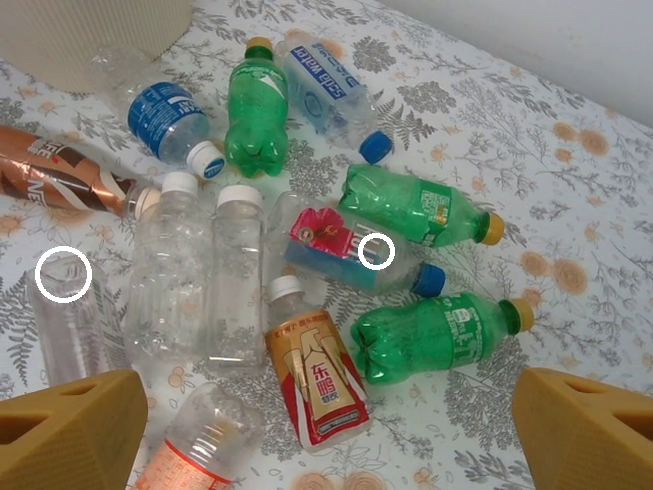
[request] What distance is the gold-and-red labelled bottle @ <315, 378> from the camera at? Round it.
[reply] about 29 cm
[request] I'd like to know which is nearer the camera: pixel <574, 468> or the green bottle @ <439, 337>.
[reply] pixel <574, 468>
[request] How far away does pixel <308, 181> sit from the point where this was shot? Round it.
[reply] about 42 cm
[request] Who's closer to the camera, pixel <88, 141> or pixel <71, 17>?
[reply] pixel <71, 17>
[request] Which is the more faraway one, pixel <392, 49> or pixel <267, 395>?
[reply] pixel <392, 49>
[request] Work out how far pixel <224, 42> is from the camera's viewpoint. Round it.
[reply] about 49 cm
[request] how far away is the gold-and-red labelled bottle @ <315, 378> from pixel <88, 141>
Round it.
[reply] about 33 cm
